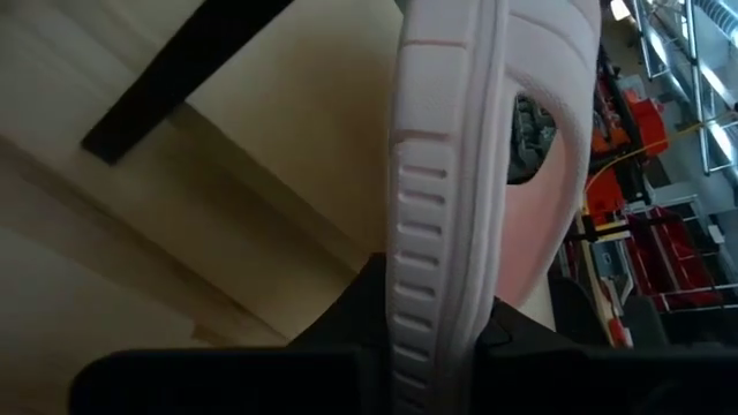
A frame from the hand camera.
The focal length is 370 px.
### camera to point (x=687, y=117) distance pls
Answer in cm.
411.3 centimetres.

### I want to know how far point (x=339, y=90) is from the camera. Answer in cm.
16.1 centimetres.

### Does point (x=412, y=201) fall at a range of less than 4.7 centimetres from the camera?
No.

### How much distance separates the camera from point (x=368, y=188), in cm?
15.8 centimetres.

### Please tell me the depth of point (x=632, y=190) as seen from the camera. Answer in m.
2.730 metres.

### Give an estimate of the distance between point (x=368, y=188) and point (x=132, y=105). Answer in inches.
3.4 inches.

